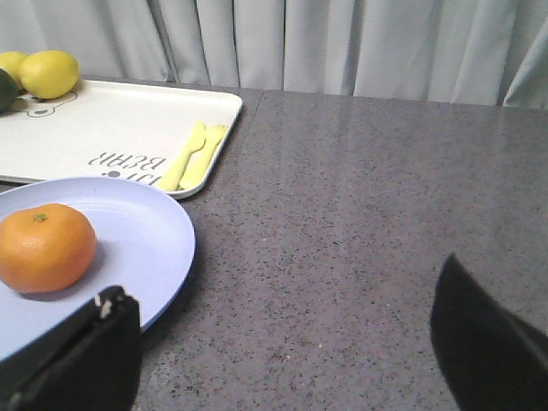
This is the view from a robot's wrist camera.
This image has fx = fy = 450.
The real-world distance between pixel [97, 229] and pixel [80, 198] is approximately 4.5 centimeters.
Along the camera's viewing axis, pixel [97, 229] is 42.6 centimeters out.
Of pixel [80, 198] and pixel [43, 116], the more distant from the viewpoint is pixel [43, 116].
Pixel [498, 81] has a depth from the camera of 66.3 centimeters.
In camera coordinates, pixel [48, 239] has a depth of 33.9 centimeters.
